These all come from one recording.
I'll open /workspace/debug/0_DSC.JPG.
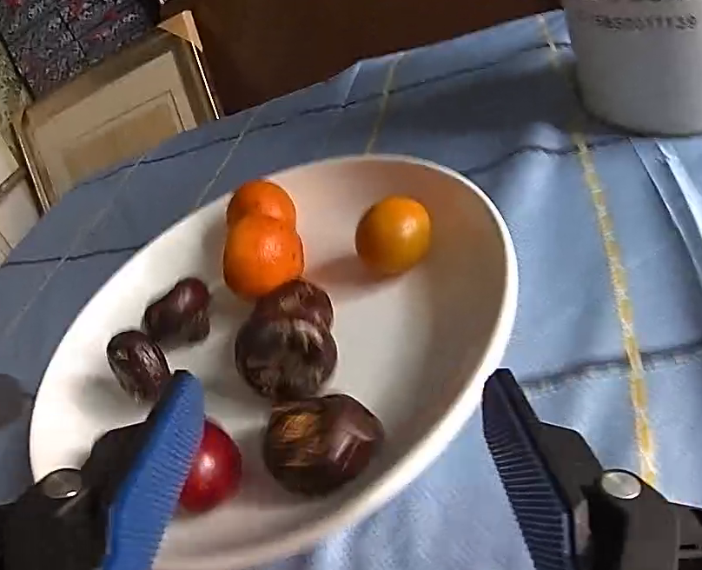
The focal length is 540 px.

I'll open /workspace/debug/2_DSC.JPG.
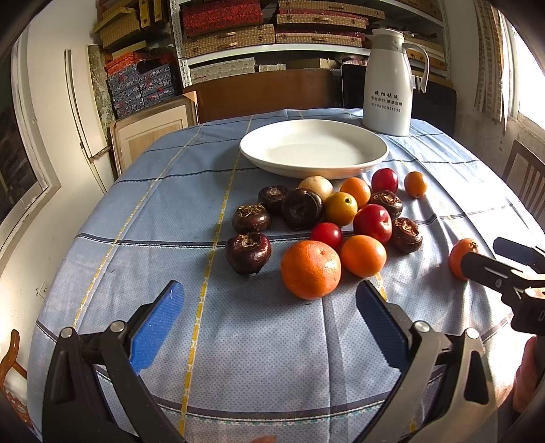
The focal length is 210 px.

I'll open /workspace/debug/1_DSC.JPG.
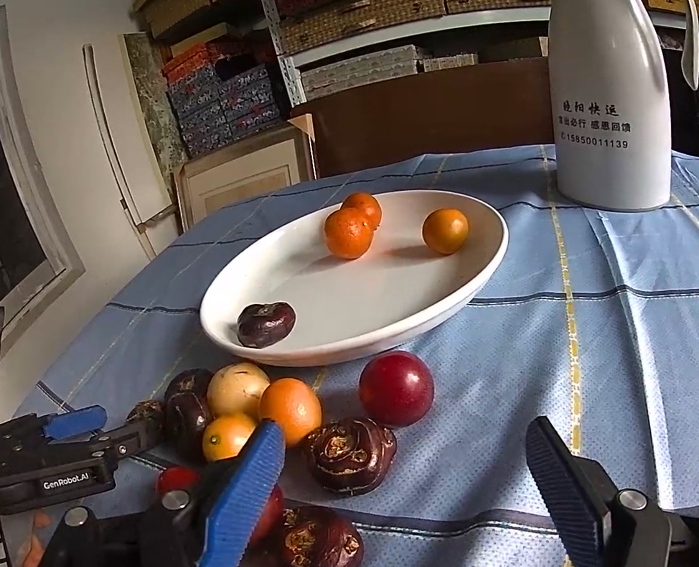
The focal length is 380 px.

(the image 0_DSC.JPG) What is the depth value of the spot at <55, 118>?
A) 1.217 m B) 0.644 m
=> A)
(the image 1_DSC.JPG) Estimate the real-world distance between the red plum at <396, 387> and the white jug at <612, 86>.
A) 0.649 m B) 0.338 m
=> B)
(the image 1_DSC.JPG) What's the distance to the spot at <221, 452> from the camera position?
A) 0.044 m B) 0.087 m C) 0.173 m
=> C)
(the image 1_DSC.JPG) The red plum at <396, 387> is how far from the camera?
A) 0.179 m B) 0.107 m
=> A)
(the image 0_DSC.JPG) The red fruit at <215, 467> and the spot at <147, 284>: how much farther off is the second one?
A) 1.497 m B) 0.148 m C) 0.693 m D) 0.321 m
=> B)
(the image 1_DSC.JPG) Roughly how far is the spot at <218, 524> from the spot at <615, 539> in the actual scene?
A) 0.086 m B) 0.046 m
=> A)
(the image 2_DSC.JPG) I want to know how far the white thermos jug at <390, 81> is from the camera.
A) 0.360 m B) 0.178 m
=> A)
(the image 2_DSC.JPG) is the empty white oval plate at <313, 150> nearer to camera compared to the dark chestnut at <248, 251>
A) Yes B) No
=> B)
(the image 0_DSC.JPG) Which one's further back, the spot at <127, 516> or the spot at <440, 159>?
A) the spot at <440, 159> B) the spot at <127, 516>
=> A)
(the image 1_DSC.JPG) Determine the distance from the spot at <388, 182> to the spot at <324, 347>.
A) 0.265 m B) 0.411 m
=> B)
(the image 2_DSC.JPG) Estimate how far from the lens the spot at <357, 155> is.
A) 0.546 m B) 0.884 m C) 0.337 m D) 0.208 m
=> C)
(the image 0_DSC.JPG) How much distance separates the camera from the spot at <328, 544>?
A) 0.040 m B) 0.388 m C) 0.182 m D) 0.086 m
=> C)
